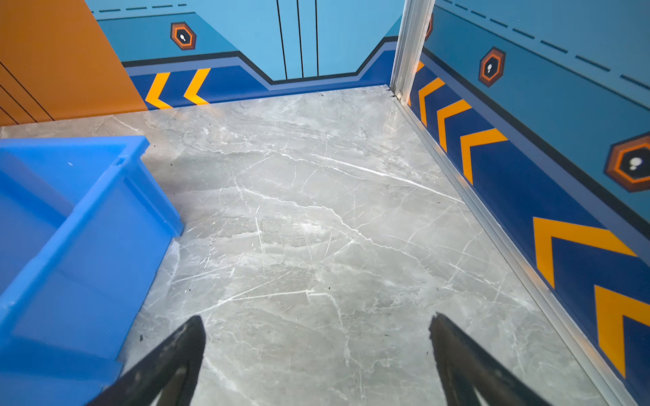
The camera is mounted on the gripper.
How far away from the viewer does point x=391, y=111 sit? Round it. 45 cm
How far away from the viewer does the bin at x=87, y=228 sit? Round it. 17 cm
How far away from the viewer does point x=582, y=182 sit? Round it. 23 cm
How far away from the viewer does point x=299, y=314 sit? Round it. 22 cm
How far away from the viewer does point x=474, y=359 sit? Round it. 7 cm
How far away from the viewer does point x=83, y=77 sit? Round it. 46 cm
